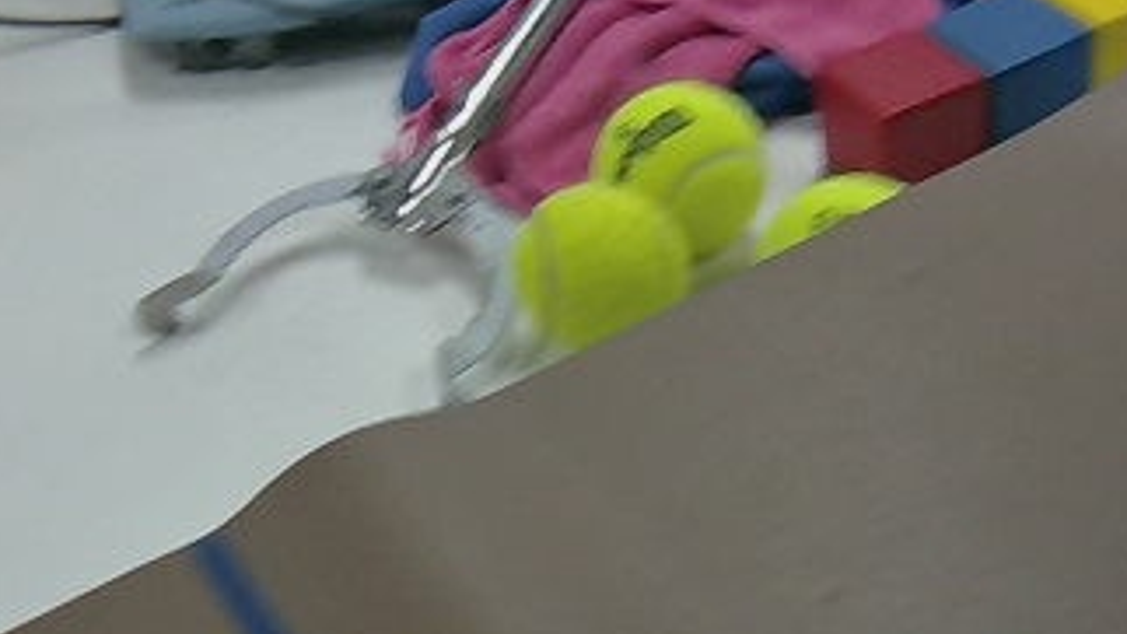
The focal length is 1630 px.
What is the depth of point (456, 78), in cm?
68.7
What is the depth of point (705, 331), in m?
0.466
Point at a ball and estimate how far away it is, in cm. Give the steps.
Location: (684, 141)
Edges: (627, 106), (756, 209)
Span in pixels = √((756 − 627)² + (209 − 106)²) = 165 px
Physical span ≈ 5.8 cm
Depth = focal length × physical span ÷ span in pixels = 1630 × 5.8 ÷ 165 = 57.3 cm
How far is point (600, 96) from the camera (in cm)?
65.6
